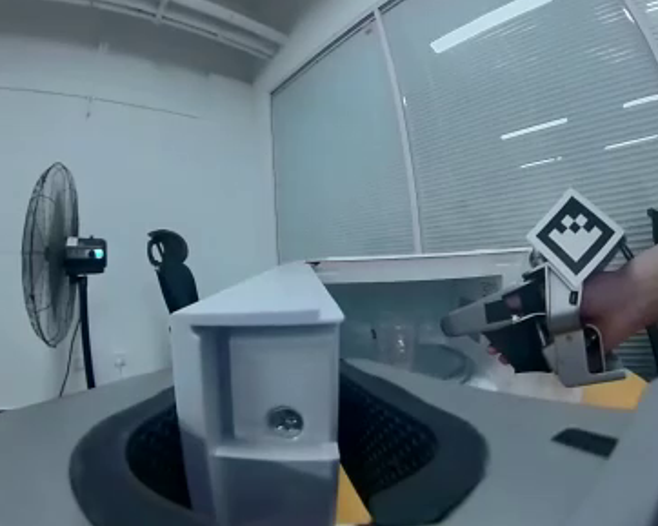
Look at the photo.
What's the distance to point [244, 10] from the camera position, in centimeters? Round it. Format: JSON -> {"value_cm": 179}
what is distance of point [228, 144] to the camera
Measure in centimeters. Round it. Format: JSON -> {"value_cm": 194}
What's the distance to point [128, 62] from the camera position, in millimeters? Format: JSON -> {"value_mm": 1354}
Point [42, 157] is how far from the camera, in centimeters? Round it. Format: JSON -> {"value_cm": 104}
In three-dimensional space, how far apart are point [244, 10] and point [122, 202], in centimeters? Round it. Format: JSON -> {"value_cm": 207}
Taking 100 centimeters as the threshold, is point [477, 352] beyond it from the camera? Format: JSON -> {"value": false}
